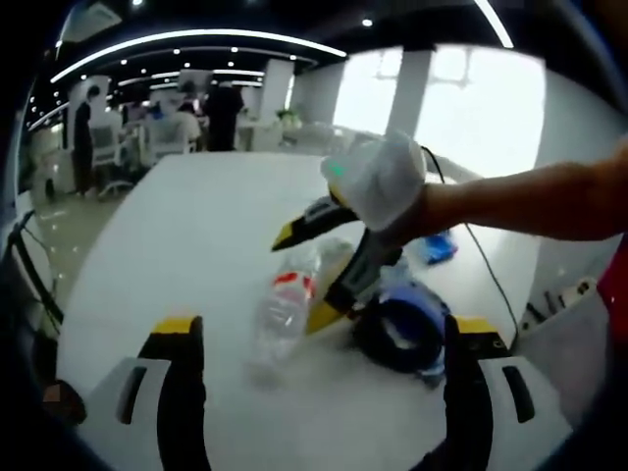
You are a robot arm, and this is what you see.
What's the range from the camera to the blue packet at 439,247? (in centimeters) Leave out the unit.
43.6
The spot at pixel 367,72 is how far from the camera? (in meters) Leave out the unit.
3.160
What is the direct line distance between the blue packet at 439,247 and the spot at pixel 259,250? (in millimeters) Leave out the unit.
393
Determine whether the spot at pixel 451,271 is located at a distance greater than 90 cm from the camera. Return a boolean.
False
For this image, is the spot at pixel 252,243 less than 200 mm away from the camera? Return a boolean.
False
